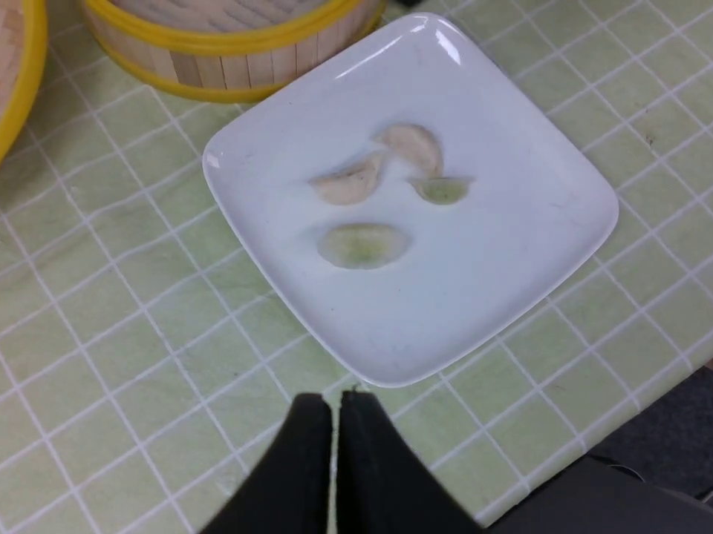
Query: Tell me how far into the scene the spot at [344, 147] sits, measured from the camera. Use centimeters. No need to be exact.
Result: 51cm
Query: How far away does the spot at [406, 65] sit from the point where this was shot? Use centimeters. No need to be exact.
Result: 53cm
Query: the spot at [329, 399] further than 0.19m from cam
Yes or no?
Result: Yes
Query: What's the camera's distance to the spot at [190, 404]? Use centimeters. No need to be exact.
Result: 44cm
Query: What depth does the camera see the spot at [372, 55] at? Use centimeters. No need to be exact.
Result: 52cm
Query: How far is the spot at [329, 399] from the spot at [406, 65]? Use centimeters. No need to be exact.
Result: 27cm
